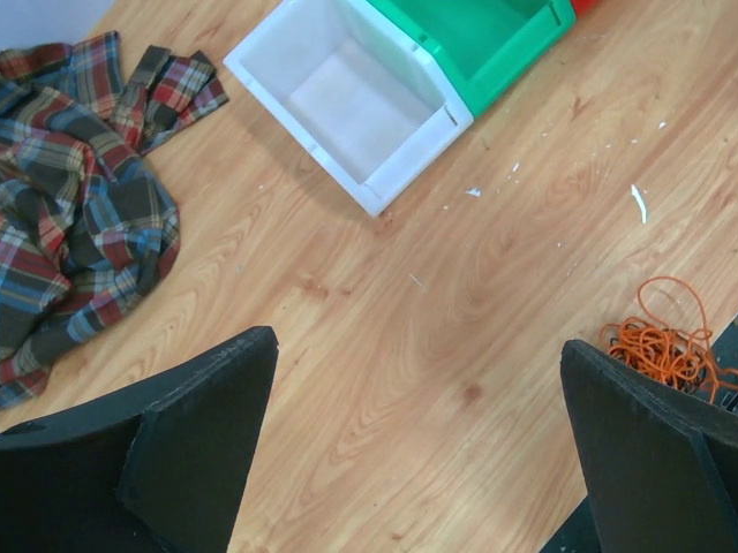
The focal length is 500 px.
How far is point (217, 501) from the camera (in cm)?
10.9
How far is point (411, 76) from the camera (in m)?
0.429
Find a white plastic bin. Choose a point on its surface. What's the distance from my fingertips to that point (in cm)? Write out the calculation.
Where the fingertips would meet: pixel (416, 343), depth ≈ 14.9 cm
White plastic bin: pixel (354, 86), depth ≈ 47.7 cm
Ahead = object depth - fingertip depth = 47.7 - 14.9 = 32.8 cm
Right of the fingertips ≈ -6.2 cm
Down from the fingertips ≈ -20.6 cm
Total distance = sqrt(ahead^2 + right^2 + down^2) = sqrt(32.8^2 + (-6.2)^2 + (-20.6)^2) = 39.2 cm
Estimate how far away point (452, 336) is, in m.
0.421
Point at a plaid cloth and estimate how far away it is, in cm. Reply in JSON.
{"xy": [52, 218], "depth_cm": 48.1}
